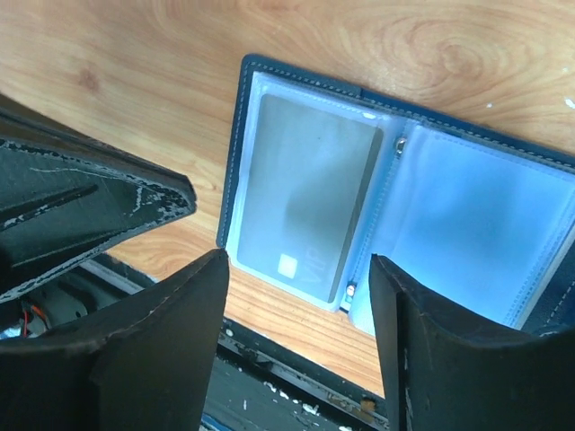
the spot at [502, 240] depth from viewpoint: 5.5 in
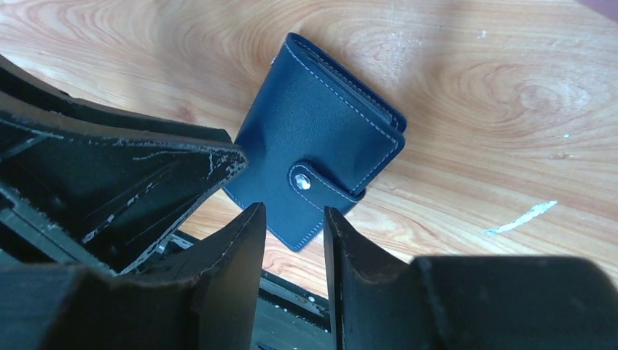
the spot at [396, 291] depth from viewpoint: 1.6 in
